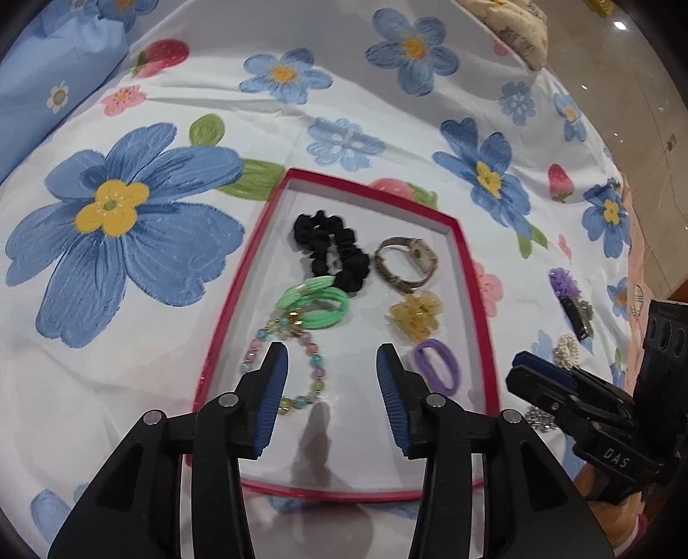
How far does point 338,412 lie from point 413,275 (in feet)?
0.504

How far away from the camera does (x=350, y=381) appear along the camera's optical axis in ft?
0.590

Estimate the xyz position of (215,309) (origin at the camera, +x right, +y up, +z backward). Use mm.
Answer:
(-83, -19, -178)

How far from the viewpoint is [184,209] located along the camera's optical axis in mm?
208

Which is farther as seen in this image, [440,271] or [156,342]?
[440,271]

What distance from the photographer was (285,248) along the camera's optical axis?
0.750ft

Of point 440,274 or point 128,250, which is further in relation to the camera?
point 440,274

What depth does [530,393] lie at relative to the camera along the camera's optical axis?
0.115 meters

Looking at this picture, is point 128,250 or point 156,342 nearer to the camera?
point 156,342

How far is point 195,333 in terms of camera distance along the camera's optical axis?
6.40 inches

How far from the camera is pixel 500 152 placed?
441 millimetres

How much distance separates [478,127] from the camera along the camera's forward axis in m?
0.409

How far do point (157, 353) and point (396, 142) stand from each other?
410 millimetres

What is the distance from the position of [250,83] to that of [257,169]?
0.189 m

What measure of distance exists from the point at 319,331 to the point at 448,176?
13.41 inches

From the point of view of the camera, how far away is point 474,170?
430 mm

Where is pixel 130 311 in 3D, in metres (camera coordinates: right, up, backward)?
(-0.143, -0.020, -0.148)

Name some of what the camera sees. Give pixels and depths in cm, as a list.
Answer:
- red-rimmed shallow tray (468, 275): 25.2 cm
